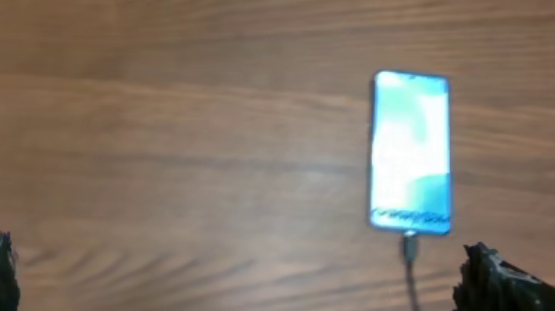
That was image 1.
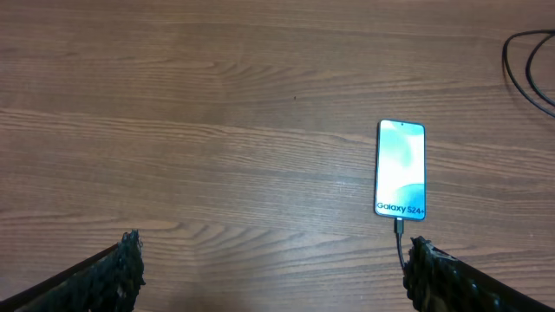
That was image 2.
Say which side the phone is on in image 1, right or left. right
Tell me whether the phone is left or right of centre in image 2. right
